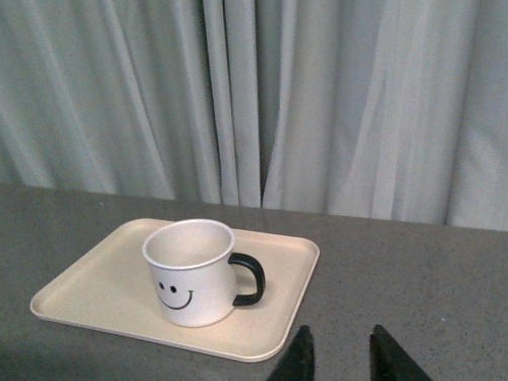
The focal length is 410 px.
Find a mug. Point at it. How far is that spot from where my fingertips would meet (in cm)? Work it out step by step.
Where the fingertips would meet: at (340, 337), depth ≈ 10.0 cm
Mug: at (203, 300), depth ≈ 41.7 cm
Ahead = object depth - fingertip depth = 41.7 - 10.0 = 31.7 cm
Right of the fingertips ≈ -11.7 cm
Down from the fingertips ≈ 3.3 cm
Straight-line distance = sqrt(ahead^2 + right^2 + down^2) = sqrt(31.7^2 + (-11.7)^2 + 3.3^2) = 34.0 cm
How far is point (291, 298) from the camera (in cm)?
48.7
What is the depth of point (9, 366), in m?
0.402
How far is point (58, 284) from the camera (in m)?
0.507
